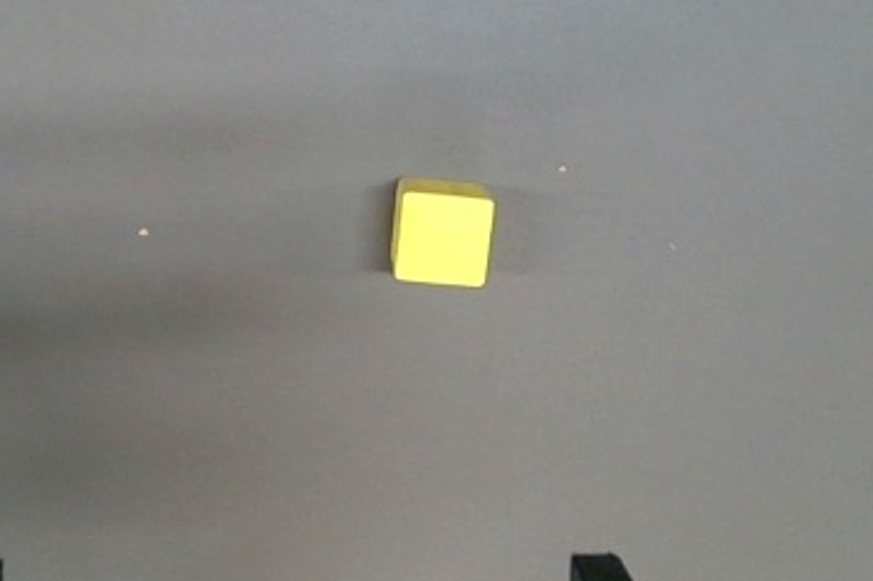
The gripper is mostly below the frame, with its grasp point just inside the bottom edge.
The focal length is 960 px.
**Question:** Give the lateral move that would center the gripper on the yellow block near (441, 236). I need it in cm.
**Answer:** Right 6.2 centimetres.

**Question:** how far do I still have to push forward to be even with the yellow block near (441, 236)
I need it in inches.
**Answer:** 14.1 inches.

